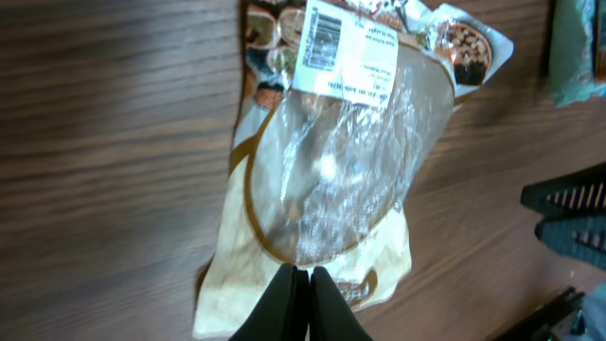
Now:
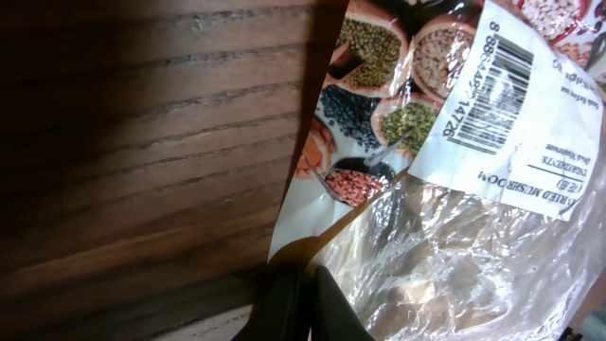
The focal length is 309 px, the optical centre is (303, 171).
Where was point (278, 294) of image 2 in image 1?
on the gripper
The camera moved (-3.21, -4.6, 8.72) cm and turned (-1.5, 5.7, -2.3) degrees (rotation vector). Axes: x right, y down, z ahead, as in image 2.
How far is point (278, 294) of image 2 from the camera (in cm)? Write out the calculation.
In image 1: it moves with the camera, so can't triangulate
Depth by eye ~ 7.2 cm
